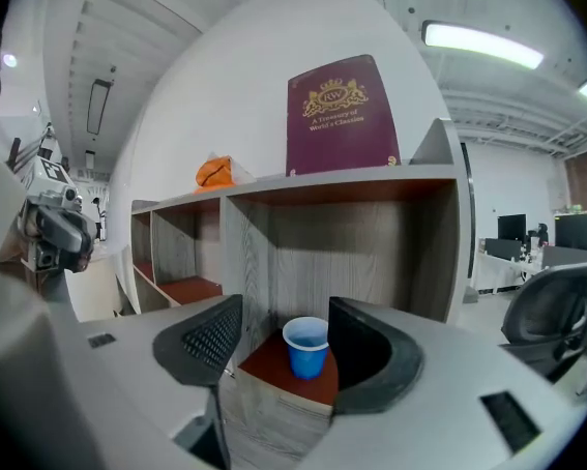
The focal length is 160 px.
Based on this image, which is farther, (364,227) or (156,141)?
(156,141)

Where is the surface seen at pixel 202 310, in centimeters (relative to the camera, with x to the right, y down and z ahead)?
(-4.1, 3.5, 6.2)

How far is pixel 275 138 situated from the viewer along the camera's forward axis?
0.303 m

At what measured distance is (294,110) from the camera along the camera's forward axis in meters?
0.211

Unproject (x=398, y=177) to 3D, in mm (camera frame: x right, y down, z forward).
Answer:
(86, -46, 109)

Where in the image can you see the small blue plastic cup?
(304, 346)

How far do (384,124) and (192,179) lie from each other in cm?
54.2

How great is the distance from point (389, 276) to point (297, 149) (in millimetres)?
246

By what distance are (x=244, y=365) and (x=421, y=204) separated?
1.189 ft

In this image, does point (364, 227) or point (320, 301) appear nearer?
point (364, 227)

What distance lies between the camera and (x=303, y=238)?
291 mm

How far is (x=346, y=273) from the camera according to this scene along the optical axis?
259 millimetres

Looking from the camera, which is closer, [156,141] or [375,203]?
[375,203]

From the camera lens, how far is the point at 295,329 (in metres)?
0.234

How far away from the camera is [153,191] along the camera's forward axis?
62.5cm

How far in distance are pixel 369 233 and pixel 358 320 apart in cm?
20.2

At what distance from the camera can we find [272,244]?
302mm

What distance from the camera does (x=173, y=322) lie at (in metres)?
0.046
